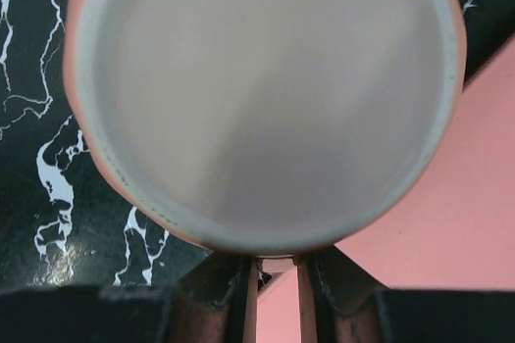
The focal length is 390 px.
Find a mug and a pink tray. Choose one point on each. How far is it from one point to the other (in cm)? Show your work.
Mug: at (263, 77), depth ≈ 7.1 cm
Pink tray: at (498, 213), depth ≈ 19.9 cm
Offset in the image plane ≈ 12.3 cm
Depth offset = 19.9 - 7.1 = 12.8 cm
Straight-line distance = √(offset in the image plane² + depth offset²) = √(12.3² + 12.8²) = 17.8 cm
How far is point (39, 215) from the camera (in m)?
0.208
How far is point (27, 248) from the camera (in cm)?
21.6
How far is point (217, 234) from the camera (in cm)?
8.2
